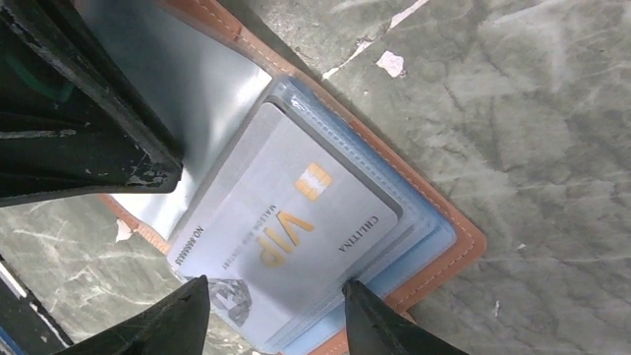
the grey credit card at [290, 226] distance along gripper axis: 12mm.
